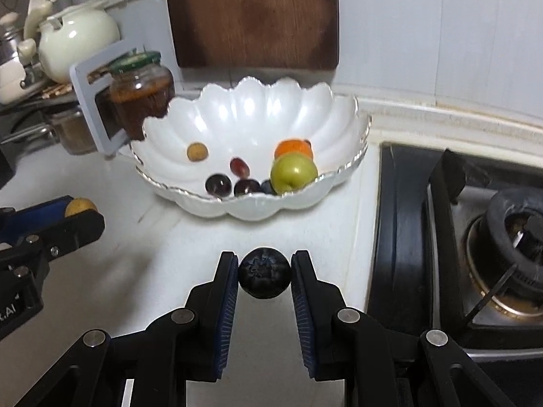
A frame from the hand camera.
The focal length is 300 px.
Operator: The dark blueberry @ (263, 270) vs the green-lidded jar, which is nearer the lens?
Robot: dark blueberry
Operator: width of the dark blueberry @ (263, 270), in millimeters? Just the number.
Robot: 21
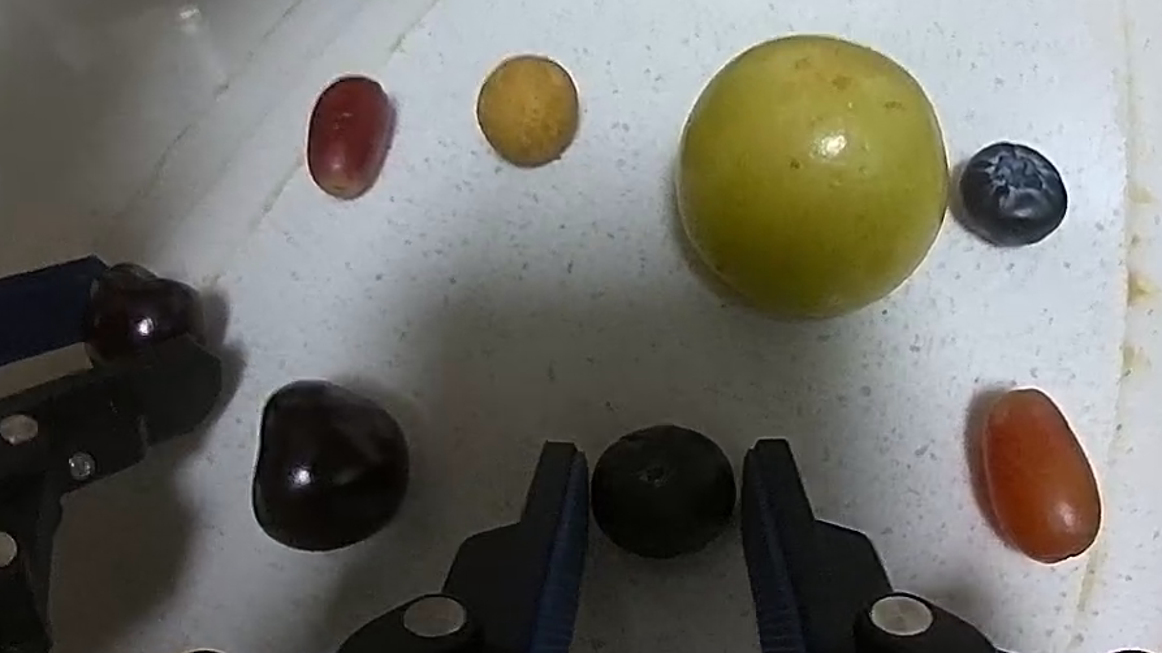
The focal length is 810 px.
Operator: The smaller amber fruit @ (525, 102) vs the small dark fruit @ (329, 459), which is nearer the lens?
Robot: small dark fruit
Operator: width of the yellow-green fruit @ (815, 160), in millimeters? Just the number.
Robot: 44
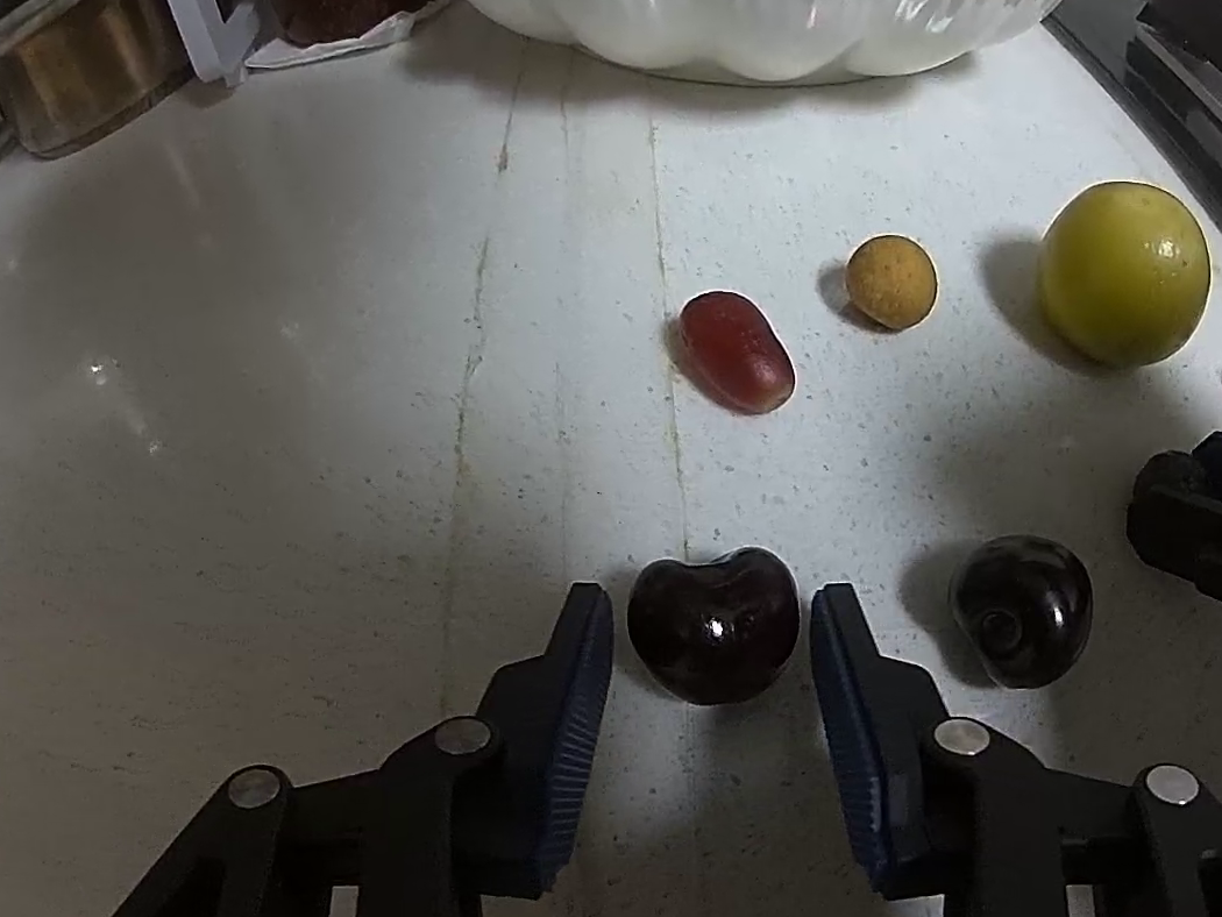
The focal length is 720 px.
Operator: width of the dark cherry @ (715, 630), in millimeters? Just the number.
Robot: 28
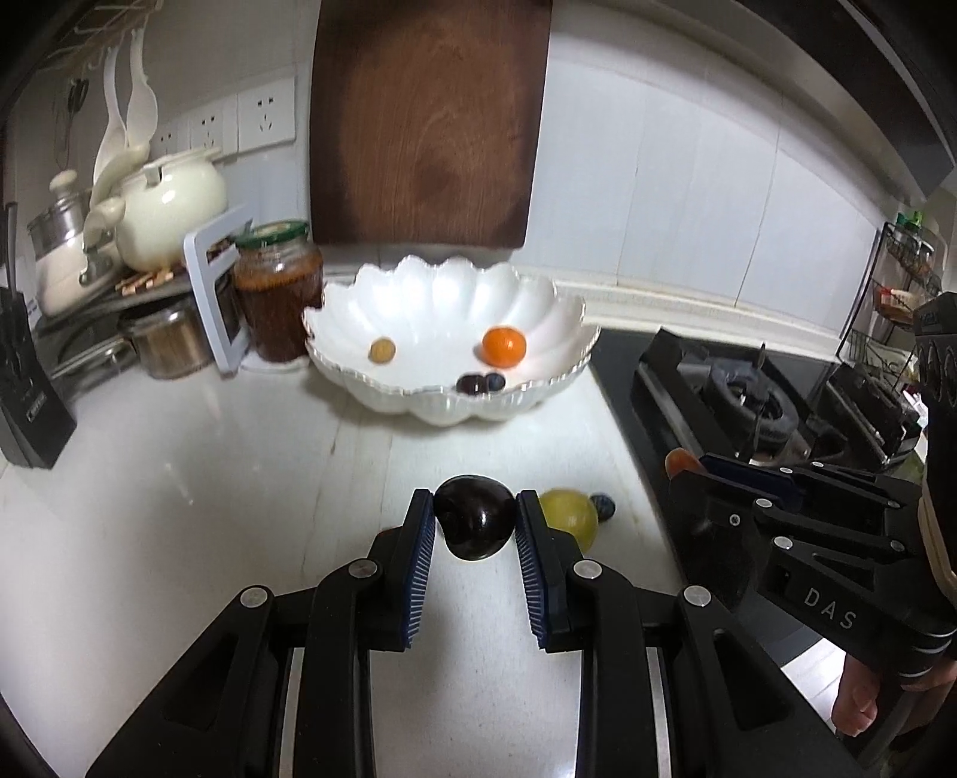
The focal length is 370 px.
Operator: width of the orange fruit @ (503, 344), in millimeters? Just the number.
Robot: 44
